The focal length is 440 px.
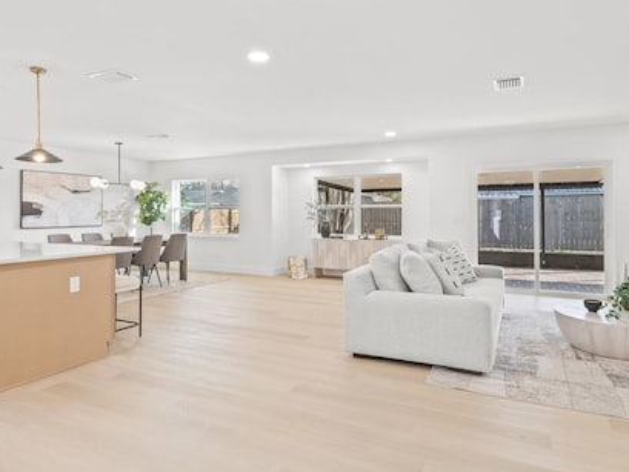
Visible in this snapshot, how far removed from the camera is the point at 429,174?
7165 mm

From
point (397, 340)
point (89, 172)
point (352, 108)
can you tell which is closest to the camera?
point (397, 340)

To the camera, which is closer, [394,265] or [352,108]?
[394,265]

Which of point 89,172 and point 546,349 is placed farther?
point 89,172

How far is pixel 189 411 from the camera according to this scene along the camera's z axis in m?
2.79

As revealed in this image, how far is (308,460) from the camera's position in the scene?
224cm

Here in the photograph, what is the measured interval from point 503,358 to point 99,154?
820 cm

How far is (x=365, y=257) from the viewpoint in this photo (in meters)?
8.13

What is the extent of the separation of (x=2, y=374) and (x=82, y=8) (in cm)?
250

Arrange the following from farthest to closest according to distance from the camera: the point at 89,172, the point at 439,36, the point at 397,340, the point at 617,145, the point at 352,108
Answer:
the point at 89,172
the point at 617,145
the point at 352,108
the point at 397,340
the point at 439,36

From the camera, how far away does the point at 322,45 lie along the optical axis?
3182mm

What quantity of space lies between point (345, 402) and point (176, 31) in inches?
108

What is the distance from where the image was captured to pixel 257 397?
2.99 metres

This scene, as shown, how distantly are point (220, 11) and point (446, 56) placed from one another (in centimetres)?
179

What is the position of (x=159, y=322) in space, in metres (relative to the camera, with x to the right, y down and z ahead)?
(-1.74, 0.95, 4.97)

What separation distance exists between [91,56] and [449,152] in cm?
534

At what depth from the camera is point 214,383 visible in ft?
10.6

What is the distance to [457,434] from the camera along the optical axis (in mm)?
2504

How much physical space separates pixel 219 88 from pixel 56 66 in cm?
139

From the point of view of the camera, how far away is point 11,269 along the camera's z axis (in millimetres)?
3122

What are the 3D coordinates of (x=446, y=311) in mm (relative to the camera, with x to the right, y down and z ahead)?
(1010, 567, 3379)

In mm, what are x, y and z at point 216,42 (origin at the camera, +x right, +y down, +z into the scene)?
(-713, -1412, 3117)

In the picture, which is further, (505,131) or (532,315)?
(505,131)
